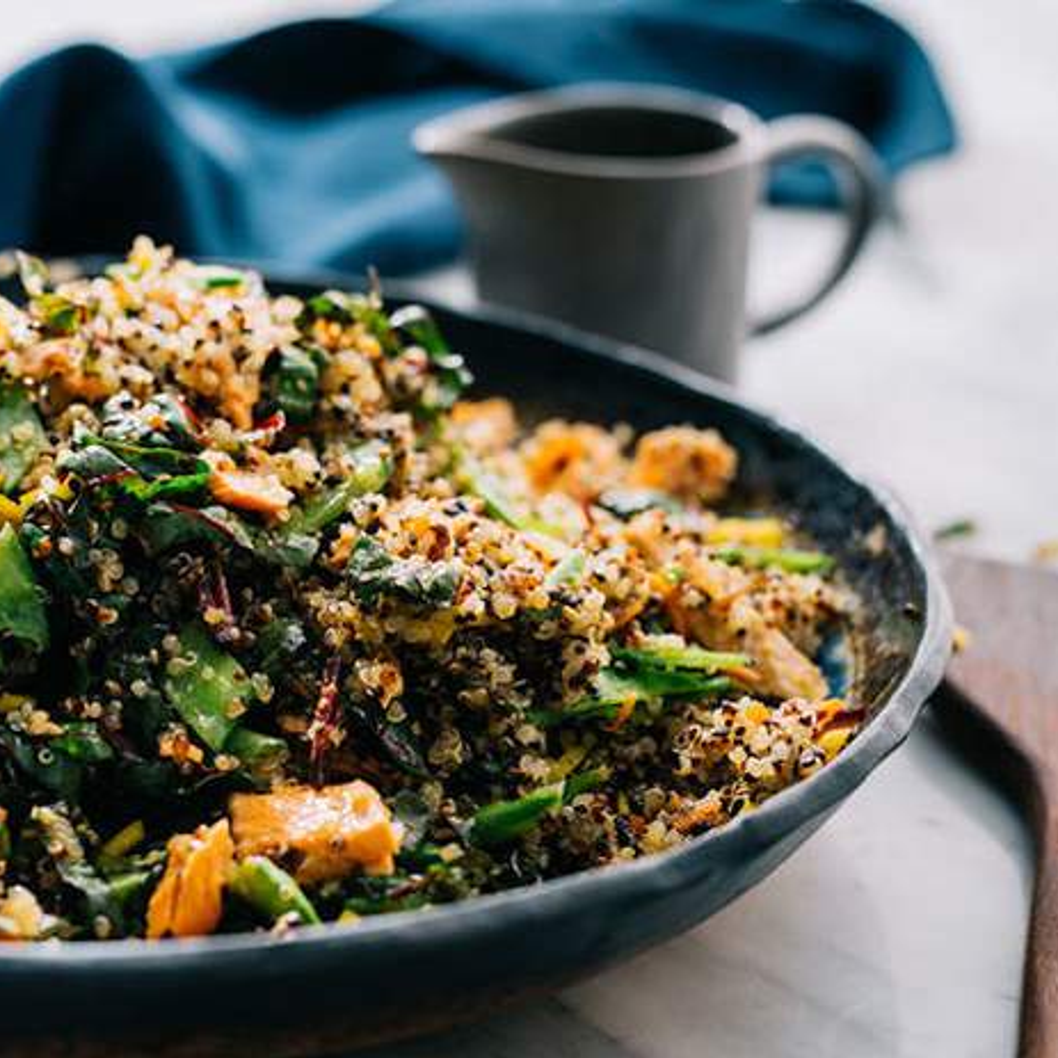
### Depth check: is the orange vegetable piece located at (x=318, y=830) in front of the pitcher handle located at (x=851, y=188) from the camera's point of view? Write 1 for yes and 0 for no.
1

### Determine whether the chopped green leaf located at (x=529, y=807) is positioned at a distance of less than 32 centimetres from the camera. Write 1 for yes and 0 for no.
0

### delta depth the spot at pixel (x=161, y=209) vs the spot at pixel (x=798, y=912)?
22.5 centimetres.

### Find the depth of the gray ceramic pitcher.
71.8 centimetres.

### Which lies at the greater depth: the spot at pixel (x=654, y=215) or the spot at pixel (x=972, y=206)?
The spot at pixel (x=972, y=206).

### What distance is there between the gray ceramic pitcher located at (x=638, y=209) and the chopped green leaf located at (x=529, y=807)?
23.8 centimetres.

